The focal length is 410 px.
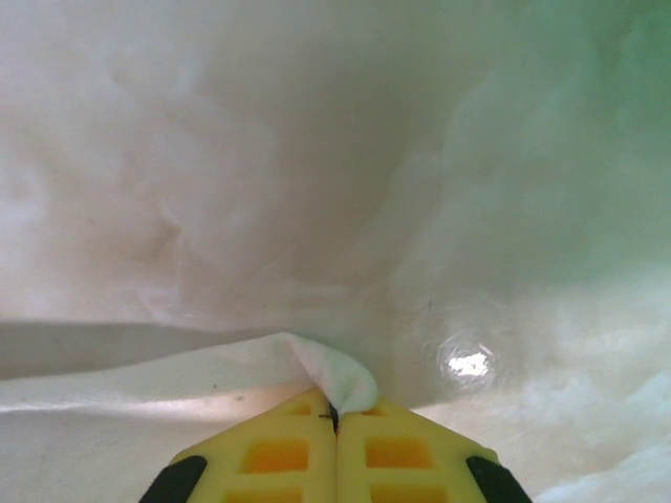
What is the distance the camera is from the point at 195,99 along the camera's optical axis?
2.88 inches

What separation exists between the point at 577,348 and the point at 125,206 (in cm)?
10.0

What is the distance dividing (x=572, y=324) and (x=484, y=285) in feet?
0.075

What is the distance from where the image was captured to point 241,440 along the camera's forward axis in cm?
6.9

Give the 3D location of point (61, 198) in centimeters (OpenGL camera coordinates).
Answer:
(-5.3, 1.1, -7.8)

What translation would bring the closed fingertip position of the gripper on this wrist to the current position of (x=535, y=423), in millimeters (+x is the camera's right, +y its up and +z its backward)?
(47, -5, -5)

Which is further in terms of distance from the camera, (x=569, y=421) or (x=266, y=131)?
(x=569, y=421)

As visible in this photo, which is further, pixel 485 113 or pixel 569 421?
pixel 569 421

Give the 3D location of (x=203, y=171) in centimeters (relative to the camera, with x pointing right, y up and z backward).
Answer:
(-2.5, 1.6, -7.7)

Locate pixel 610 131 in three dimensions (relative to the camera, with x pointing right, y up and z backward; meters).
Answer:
(0.051, 0.023, -0.076)

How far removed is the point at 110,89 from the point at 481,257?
0.252ft

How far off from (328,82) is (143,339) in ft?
0.213

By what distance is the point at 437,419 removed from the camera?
9.7 cm

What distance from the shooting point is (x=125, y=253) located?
0.269 ft

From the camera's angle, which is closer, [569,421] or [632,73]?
[632,73]

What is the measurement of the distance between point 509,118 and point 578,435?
0.256 feet

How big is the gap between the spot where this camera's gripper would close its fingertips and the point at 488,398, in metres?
0.035

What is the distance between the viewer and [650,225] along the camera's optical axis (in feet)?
0.271

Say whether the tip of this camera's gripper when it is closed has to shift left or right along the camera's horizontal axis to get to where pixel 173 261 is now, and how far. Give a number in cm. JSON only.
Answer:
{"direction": "left", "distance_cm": 3.3}

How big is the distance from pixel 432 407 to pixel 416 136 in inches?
2.40

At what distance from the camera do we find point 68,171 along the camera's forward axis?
77mm

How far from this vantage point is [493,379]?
3.68 inches

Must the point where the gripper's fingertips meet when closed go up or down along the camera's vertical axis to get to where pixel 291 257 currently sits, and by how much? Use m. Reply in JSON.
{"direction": "up", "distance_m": 0.035}

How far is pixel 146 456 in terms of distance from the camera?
9.7cm

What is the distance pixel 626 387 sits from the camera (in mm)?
95
